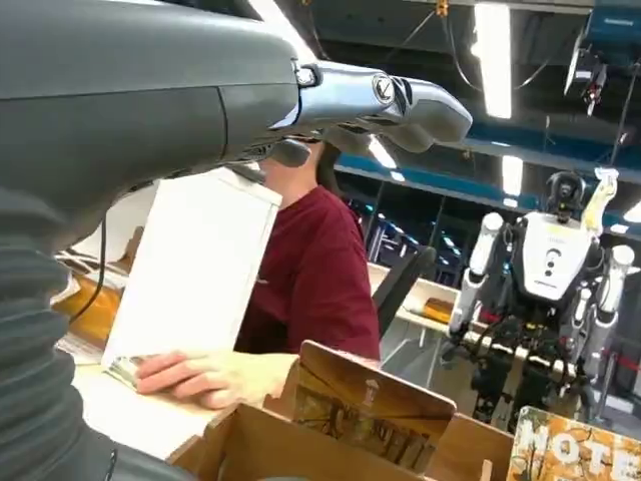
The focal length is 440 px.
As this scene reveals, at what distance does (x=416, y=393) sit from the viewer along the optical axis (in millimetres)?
126

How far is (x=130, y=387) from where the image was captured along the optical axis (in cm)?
43.9

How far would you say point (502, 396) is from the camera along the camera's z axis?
1797mm

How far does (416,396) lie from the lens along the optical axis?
0.127 meters

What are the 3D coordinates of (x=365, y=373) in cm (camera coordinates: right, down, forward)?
(1.4, 4.1, 13.2)

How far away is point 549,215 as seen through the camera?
6.174ft

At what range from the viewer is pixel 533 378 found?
177.5 cm

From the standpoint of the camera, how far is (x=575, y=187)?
6.451 feet

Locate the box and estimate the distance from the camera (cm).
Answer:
(261, 447), 16.6 cm

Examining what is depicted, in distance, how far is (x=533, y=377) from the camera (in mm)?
1775

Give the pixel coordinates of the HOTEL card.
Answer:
(591, 449)
